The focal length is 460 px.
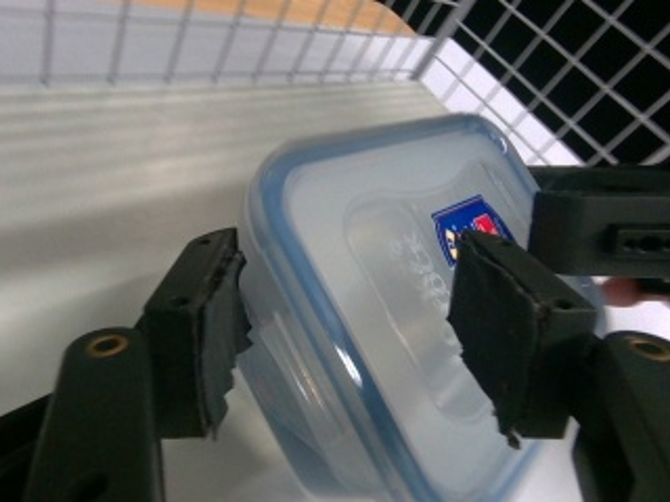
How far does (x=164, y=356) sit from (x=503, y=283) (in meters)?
0.058

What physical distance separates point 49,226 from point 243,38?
6.96 inches

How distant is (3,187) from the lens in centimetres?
13.2

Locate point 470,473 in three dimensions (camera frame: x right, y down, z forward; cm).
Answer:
(2.8, 4.6, 9.5)

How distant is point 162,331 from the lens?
69 millimetres

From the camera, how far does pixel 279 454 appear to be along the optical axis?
5.06 inches

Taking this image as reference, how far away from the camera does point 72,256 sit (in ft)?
0.427

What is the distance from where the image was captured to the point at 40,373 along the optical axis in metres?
0.108

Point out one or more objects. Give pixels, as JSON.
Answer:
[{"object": "sticker", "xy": [474, 224]}]

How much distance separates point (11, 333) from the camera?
110mm

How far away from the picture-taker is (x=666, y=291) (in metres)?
0.198

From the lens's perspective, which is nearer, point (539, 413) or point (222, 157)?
point (539, 413)

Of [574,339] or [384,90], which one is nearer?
[574,339]

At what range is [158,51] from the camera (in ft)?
0.696

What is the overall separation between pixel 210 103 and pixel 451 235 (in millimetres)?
140

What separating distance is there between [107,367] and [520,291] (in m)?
0.065

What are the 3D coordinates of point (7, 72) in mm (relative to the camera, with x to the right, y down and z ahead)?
(-122, -67, 161)

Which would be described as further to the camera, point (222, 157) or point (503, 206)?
point (222, 157)
